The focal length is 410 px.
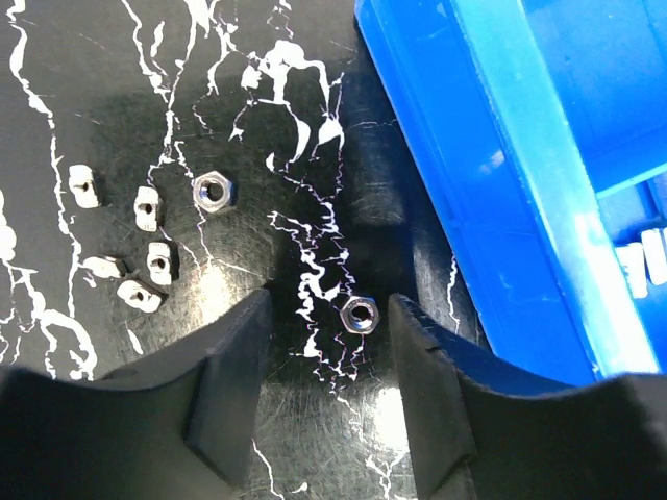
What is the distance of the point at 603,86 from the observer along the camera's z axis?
14.2 centimetres

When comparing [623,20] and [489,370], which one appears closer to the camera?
[489,370]

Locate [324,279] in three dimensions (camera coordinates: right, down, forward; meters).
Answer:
(-0.004, 0.010, 0.152)

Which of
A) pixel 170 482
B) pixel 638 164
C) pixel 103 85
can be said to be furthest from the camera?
pixel 103 85

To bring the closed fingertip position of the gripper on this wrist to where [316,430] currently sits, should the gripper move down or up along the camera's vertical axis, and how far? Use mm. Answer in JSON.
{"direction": "down", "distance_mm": 50}

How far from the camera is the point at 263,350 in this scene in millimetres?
129

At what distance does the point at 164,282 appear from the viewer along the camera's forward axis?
147 millimetres

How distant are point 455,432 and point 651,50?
0.506 ft

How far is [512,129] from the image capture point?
0.080 m

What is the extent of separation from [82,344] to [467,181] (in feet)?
0.491

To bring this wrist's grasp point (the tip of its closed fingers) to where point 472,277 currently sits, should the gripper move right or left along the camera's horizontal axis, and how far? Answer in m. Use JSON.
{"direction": "right", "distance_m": 0.050}

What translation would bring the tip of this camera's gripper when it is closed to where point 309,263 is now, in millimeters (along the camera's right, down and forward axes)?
(-8, -16, 2)

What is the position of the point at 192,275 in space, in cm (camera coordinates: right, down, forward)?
(-5.3, 0.8, 15.1)

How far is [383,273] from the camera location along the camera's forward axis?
15.2 centimetres

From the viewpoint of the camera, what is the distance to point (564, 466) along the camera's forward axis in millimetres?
43

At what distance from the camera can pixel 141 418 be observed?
4.9 centimetres

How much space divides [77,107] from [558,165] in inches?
6.15

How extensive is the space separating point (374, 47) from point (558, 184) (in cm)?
8.6

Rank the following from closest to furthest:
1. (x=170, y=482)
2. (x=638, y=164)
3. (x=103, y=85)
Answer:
(x=170, y=482), (x=638, y=164), (x=103, y=85)

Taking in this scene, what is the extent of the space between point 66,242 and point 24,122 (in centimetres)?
4.5

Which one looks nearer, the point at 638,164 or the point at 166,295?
the point at 638,164

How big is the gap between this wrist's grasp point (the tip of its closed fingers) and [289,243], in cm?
2.8

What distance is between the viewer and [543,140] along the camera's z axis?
0.080 m

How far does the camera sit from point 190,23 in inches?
5.64

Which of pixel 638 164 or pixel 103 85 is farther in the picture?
pixel 103 85

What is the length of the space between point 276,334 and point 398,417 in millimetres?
57

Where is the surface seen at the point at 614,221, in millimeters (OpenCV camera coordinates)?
(100, -12, 144)
